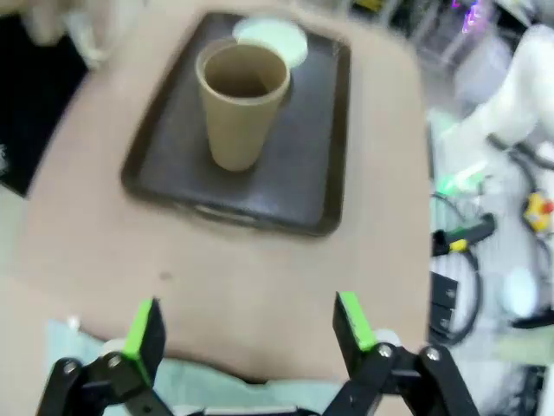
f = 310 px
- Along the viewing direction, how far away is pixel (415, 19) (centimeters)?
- Approx. 171.6 cm.
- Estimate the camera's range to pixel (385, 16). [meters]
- Approx. 1.714 m.
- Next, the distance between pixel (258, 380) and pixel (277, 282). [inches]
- Approx. 4.9 in.
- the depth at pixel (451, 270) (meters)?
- Approx. 0.585 m.
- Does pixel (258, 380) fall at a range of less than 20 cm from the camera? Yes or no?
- No.
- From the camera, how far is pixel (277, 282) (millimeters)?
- Approx. 382 mm.
